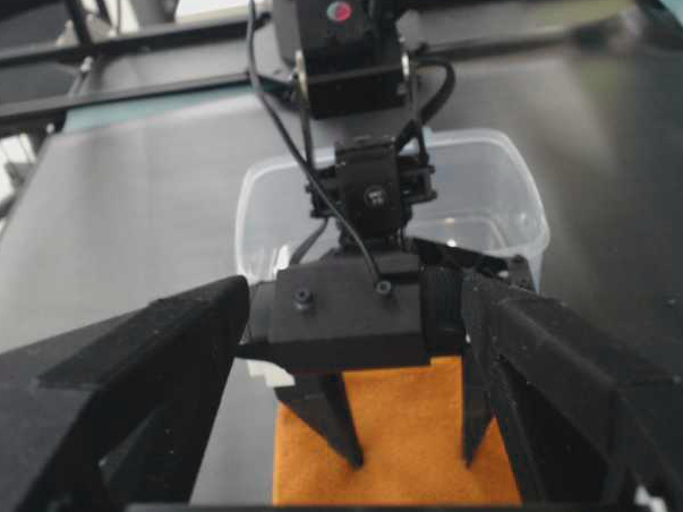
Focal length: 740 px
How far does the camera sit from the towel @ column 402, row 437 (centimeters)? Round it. 47 centimeters.
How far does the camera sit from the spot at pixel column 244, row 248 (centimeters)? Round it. 56 centimeters.
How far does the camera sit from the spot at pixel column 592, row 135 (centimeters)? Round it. 71 centimeters.
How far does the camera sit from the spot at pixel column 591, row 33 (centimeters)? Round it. 85 centimeters.
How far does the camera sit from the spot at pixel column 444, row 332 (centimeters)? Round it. 27 centimeters.
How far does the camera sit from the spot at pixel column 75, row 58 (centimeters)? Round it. 102 centimeters.
